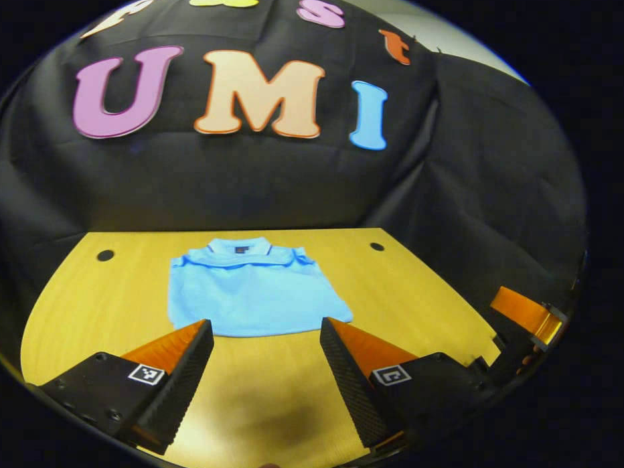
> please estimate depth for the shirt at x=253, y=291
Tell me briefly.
Around 40.1cm.
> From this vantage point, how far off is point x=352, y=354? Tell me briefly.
10.3cm from the camera.
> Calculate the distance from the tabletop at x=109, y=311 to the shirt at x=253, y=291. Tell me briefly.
They're about 29.8cm apart.
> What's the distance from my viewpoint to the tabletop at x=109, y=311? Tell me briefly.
23.2cm from the camera.
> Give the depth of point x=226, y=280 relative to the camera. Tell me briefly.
Approximately 41.0cm.
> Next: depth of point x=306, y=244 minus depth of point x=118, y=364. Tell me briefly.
The gap is 57.4cm.
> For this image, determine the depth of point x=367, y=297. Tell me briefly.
Roughly 46.6cm from the viewpoint.
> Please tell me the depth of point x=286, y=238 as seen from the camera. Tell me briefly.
The camera is 63.4cm from point x=286, y=238.
